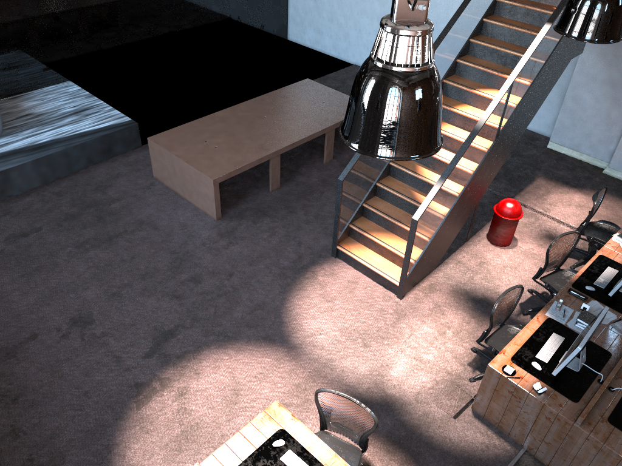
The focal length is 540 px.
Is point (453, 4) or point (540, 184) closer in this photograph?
point (540, 184)

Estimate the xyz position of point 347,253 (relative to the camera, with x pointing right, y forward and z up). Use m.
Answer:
(0.50, 7.28, -0.28)

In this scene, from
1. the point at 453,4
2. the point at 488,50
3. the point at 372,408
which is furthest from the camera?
the point at 453,4

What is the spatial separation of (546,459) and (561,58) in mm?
5082

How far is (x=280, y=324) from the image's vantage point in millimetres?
6494

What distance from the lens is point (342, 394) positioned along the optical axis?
4521 mm

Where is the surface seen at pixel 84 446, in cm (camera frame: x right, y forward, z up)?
(-218, 517, -206)

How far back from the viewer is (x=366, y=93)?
6.81ft

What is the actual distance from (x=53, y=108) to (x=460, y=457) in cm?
873

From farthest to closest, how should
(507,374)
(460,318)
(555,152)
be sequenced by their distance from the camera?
(555,152), (460,318), (507,374)

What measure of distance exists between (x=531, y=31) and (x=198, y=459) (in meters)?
6.57

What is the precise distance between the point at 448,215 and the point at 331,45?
26.6 feet

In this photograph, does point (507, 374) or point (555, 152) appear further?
point (555, 152)

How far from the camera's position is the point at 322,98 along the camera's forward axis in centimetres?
987

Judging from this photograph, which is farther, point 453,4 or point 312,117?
point 453,4

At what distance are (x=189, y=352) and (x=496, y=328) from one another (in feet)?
12.1

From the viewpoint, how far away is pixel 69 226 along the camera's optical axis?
25.6ft

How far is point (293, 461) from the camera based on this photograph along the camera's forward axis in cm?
436

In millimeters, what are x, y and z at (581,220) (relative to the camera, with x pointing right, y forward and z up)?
(4246, 8452, 195)

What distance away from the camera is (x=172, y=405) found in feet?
18.3

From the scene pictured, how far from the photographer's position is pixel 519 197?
889 centimetres

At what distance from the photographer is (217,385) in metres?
5.78

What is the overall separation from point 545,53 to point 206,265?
16.9ft
